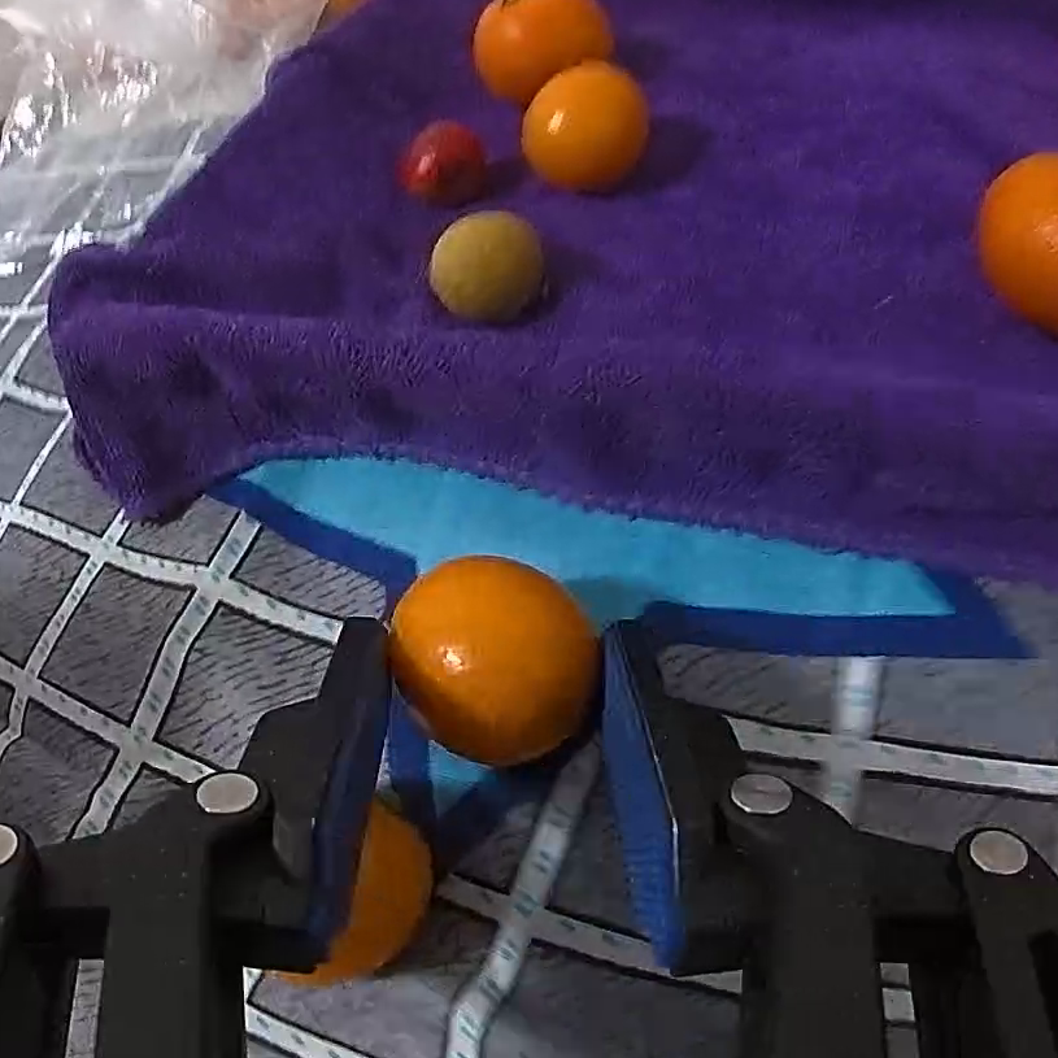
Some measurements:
gripper opening for the orange seen at (x=493, y=660) ... 3.0 cm.
the blue cloth seen at (x=582, y=543) vs the small red fruit seen at (x=442, y=160) farther ... The small red fruit.
the orange seen at (x=493, y=660) distance to camera ... 11.1 cm.
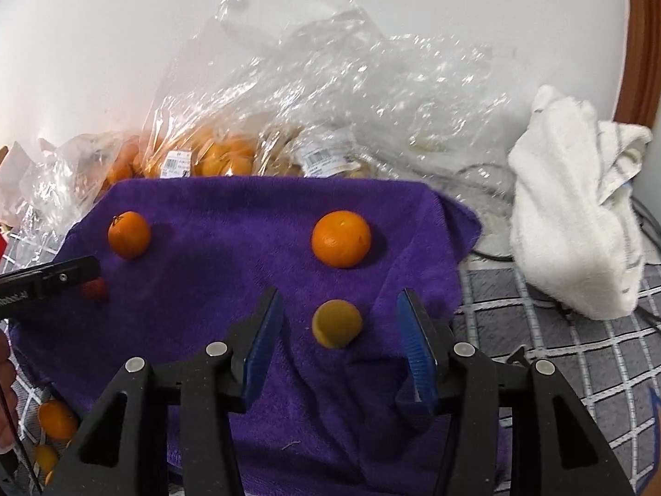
gripper opening for the small yellow fruit seen at (x=337, y=322) ... 2.8 cm.
the purple towel seen at (x=224, y=223) vs the white cloth seen at (x=575, y=213) farther ... The purple towel.
the small yellow fruit seen at (x=337, y=322) distance to camera ... 14.3 cm.
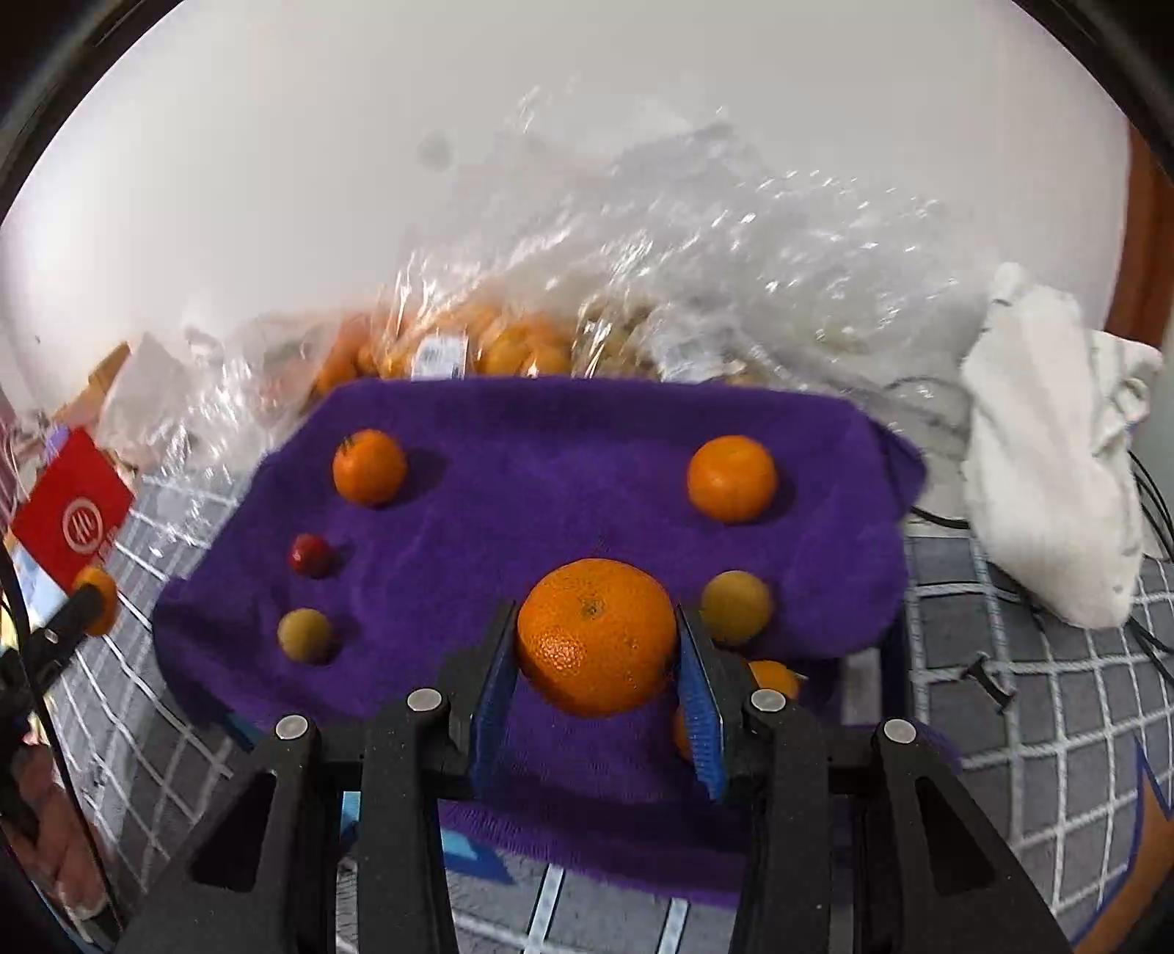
gripper opening for the larger mandarin seen at (x=596, y=635) ... 3.7 cm.
the small red fruit seen at (x=310, y=553) vs the larger mandarin seen at (x=596, y=635) farther ... The small red fruit.
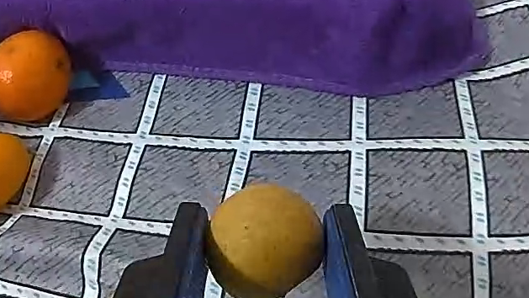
gripper opening for the yellowish fruit seen at (x=266, y=243) ... 2.8 cm.
